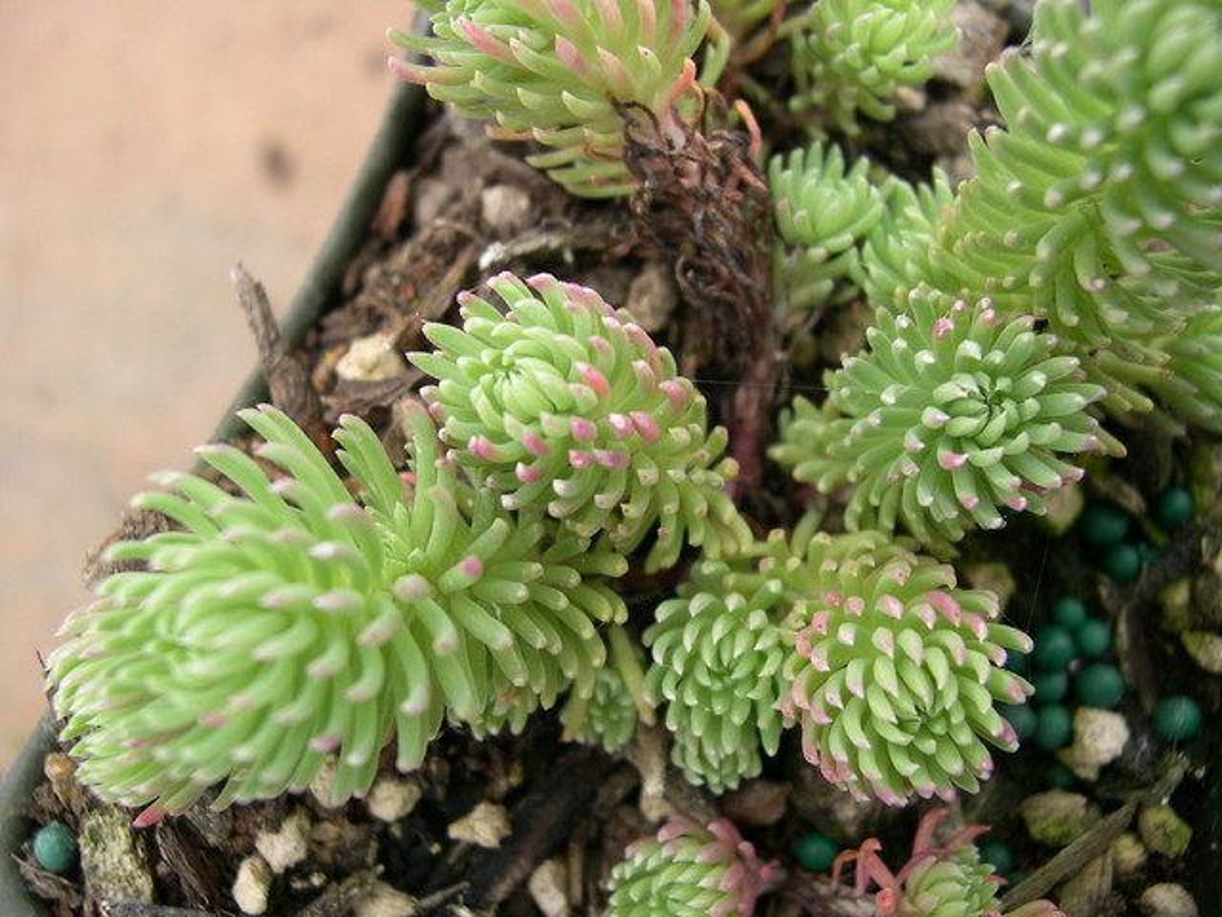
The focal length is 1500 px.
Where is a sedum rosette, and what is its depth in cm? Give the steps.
Pixel: (317, 621)
Opposite edges: (54, 696), (621, 558)
Apparent size = sqrt((621 - 54)^2 + (696 - 558)^2) = 584 px
Real size: about 4.3 cm
Depth = focal length * real size / apparent size = 1500 * 4.3 / 584 = 11.0 cm
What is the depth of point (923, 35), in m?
0.14
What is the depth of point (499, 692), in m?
0.12
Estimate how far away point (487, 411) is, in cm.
11.4
